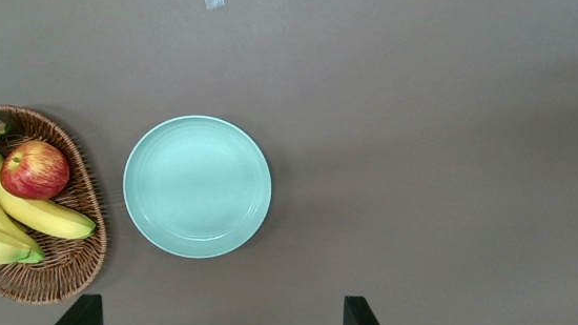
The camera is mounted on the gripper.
Euclidean distance the mint-green plate seen at (197, 178) to the wicker basket seen at (70, 266)	22.2 cm
width of the mint-green plate seen at (197, 178) in scene	19.7 cm
